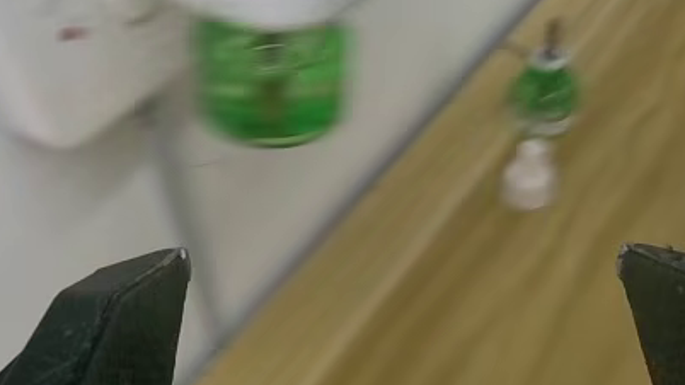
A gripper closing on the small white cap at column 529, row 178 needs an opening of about 3.2 cm.
